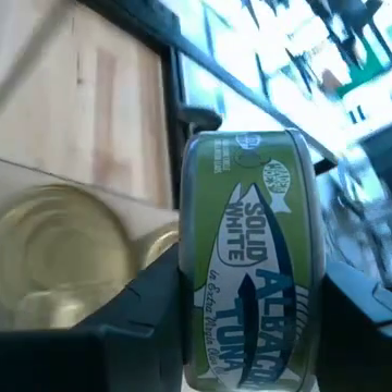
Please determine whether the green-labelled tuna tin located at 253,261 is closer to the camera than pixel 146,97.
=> yes
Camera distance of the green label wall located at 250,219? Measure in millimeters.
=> 82mm from the camera.
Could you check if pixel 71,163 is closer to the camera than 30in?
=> yes
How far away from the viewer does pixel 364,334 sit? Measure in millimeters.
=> About 63mm from the camera.
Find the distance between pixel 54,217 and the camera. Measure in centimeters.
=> Roughly 19.1cm from the viewpoint.
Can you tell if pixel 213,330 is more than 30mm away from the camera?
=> yes
